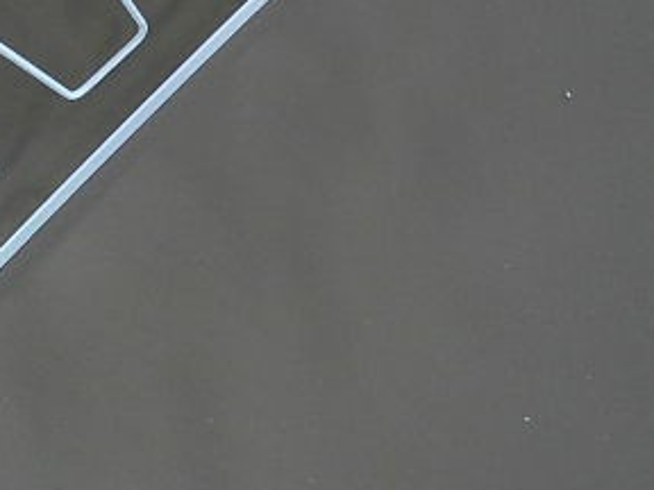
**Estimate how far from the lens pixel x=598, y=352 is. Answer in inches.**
16.8 in

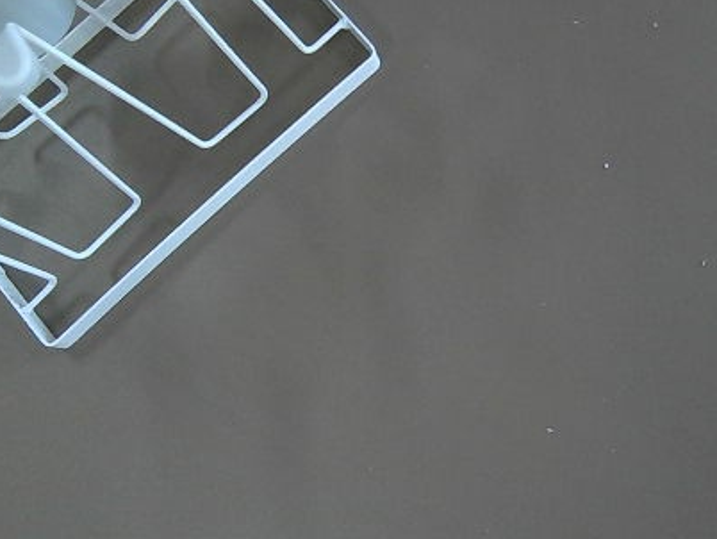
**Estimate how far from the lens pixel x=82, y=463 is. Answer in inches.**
17.0 in

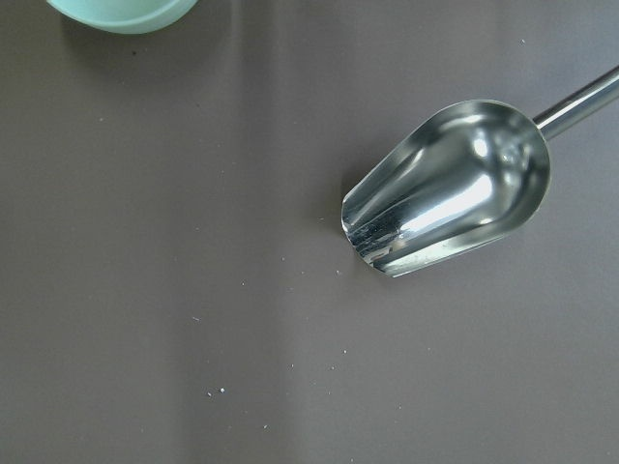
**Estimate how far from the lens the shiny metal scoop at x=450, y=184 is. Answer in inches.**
12.4 in

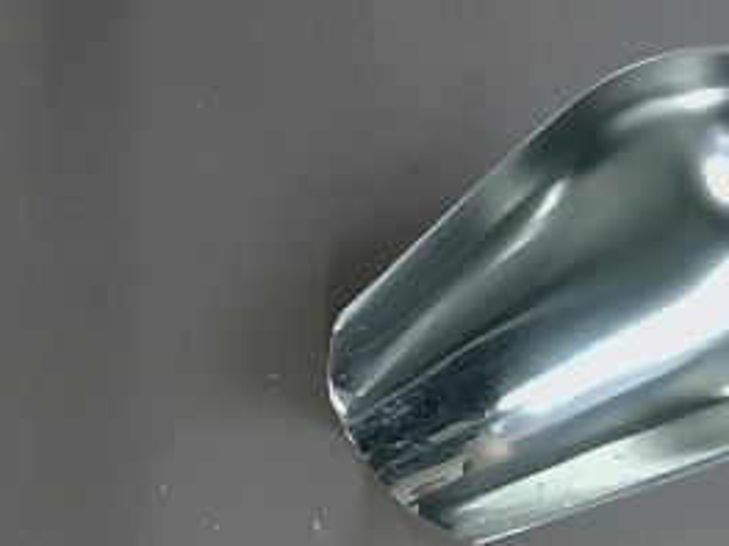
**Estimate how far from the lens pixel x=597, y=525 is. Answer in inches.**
14.0 in

